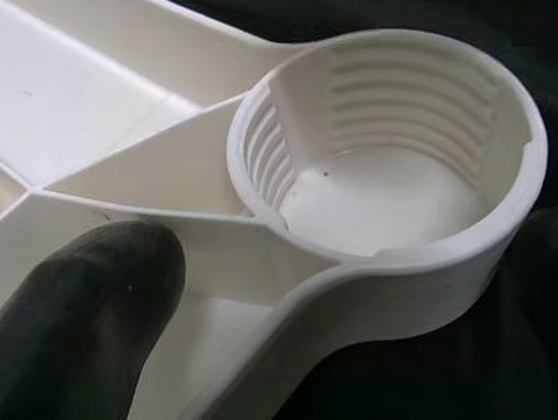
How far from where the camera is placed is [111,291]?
72 mm

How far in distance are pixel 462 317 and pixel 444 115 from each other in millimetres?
43

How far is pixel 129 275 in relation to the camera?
0.252ft

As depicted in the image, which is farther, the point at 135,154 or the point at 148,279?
the point at 135,154

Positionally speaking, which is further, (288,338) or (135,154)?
(135,154)

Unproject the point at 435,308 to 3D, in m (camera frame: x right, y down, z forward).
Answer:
(0.026, 0.016, 0.092)

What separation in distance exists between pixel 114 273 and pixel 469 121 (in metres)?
0.077

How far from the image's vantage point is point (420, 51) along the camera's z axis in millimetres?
108

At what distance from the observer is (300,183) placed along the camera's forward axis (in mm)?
128

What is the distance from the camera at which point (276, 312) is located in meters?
0.080

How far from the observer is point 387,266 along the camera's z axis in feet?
0.267

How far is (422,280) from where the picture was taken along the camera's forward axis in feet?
0.276

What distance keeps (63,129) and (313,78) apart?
0.271ft

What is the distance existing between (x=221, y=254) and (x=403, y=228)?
4.3 cm

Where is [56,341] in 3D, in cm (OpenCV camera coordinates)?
(-2.4, 1.4, 6.1)

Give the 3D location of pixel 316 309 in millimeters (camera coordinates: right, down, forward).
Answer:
(5, 14, 82)

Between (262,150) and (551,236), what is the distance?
2.26 inches

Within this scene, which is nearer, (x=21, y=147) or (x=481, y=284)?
(x=481, y=284)

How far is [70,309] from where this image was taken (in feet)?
0.213

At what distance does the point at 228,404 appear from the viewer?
78 mm

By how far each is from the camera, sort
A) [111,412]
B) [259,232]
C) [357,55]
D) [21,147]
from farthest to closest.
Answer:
[21,147]
[357,55]
[259,232]
[111,412]

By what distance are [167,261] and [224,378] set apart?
20mm

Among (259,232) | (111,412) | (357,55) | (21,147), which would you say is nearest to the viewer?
(111,412)
